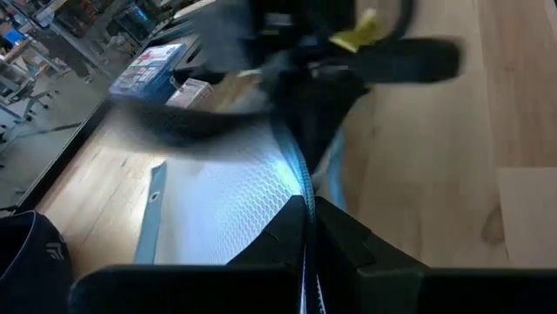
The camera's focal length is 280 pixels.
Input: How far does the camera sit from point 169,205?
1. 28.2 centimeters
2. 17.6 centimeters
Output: 1
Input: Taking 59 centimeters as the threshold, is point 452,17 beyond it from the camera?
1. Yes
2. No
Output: 2
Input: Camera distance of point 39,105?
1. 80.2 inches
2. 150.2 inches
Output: 2
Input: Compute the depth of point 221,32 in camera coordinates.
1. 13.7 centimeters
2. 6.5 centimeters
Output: 1
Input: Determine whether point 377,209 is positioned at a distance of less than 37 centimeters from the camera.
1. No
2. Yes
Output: 2
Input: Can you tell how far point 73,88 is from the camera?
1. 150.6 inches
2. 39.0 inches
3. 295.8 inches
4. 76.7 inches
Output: 1
